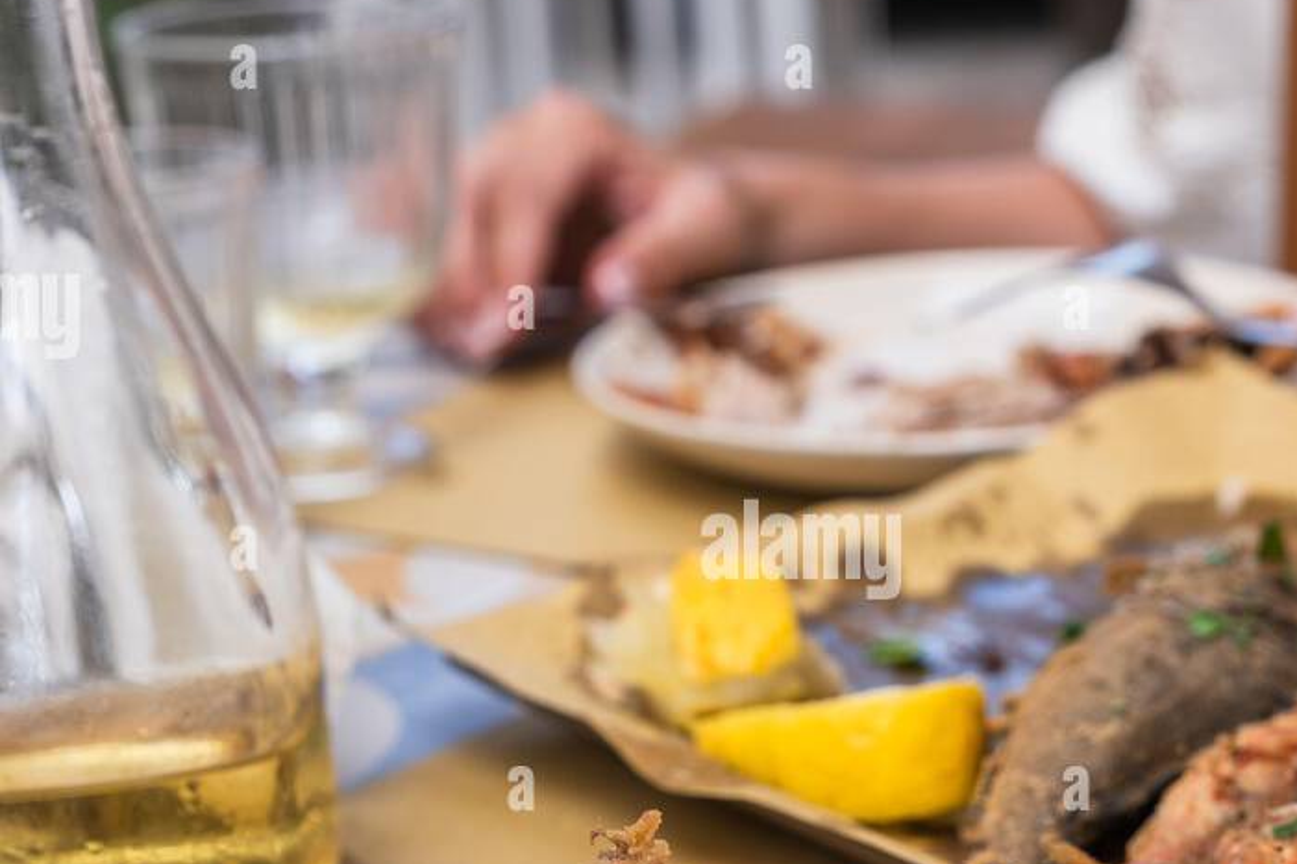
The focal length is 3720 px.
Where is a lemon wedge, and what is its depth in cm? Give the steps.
Location: (863, 750)
Opposite edges: (698, 742), (981, 750)
Span in the image = sqrt((981 - 698)**2 + (750 - 742)**2) = 283 px
Real span ~ 6.3 cm
Distance = focal length * real span / span in the image = 3720 * 6.3 / 283 = 82.8 cm
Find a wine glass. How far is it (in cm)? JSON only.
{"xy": [317, 187], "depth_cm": 106.4}
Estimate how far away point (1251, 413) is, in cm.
101.9
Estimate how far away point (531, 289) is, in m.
1.189
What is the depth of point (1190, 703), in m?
0.856
